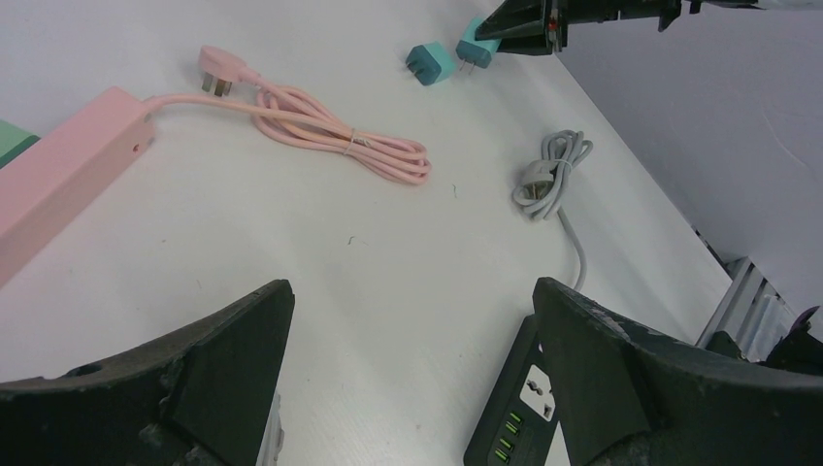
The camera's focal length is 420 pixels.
Q1. Shove the pink power strip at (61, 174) away from the plug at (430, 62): does it go right or left in this picture?
A1. left

Q2. If this photo were rotated 90 degrees counterclockwise, would the plug be below or above the pink power strip?
A2. above

Q3. Suppose you tipped the photo onto its side so its top edge faced right. Which of the plug or the pink power strip would sit nearer the left edge?
A3. the pink power strip

Q4. Would a depth camera at this viewpoint give the pink power strip a lesser depth reading than the plug?
A4. yes

Q5. In a top-to-bottom list of what's in the photo, would the pink power strip be placed after the plug?
A5. yes

